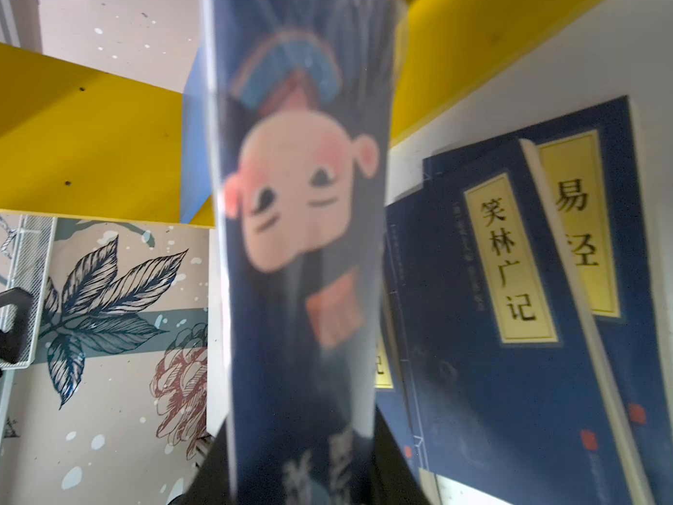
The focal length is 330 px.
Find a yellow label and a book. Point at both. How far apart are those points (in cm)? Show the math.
Yellow label: at (516, 291), depth: about 18.9 cm
Book: at (526, 433), depth: about 17.9 cm
Gap across the image: about 7.1 cm
Depth gap = 18.9 - 17.9 = 1.0 cm
Straight-line distance = sqrt(gap across the image^2 + depth gap^2) = sqrt(7.1^2 + 1.0^2) = 7.2 cm
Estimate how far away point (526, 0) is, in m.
0.211
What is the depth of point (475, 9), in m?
0.241
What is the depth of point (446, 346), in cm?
22.9
